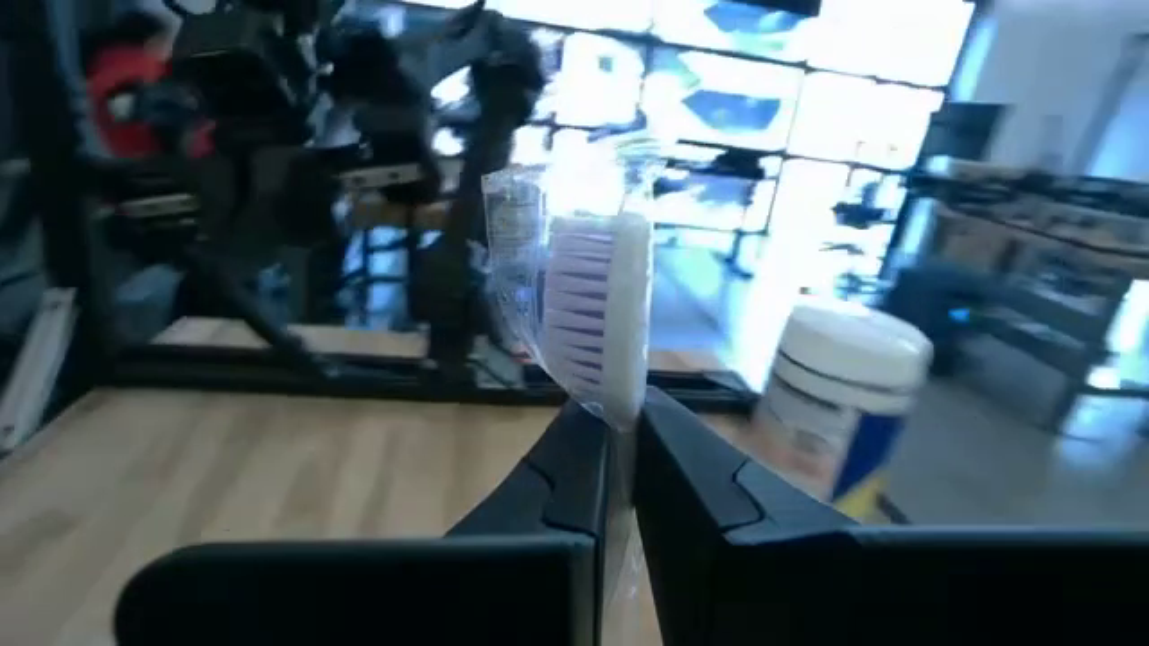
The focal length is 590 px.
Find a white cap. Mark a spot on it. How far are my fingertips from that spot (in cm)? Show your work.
Where the fingertips would meet: pixel (628, 417), depth ≈ 10.9 cm
White cap: pixel (848, 341), depth ≈ 40.9 cm
Ahead = object depth - fingertip depth = 40.9 - 10.9 = 30.0 cm
Right of the fingertips ≈ 18.4 cm
Down from the fingertips ≈ -0.2 cm
Distance = sqrt(ahead^2 + right^2 + down^2) = sqrt(30.0^2 + 18.4^2 + (-0.2)^2) = 35.2 cm
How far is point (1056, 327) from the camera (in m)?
2.656
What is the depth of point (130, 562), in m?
0.397
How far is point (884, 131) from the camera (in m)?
4.088
